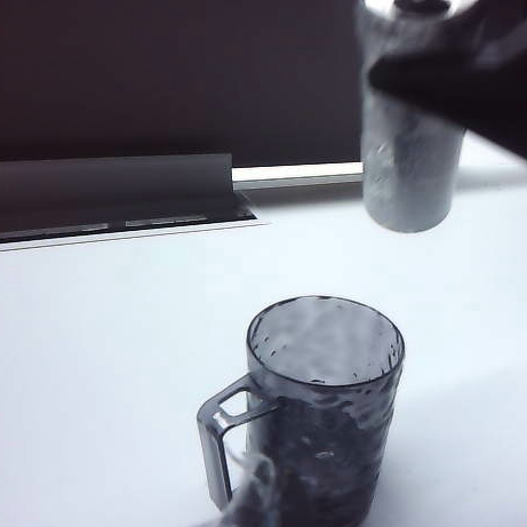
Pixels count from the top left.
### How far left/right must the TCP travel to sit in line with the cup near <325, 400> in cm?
Right 0.8 cm

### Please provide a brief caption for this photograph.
Translucent drinkware on a white surface

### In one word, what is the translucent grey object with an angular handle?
Mug

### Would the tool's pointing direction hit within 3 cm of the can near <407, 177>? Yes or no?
No

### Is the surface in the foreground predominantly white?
Yes, it is.

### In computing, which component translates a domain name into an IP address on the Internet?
A DNS server

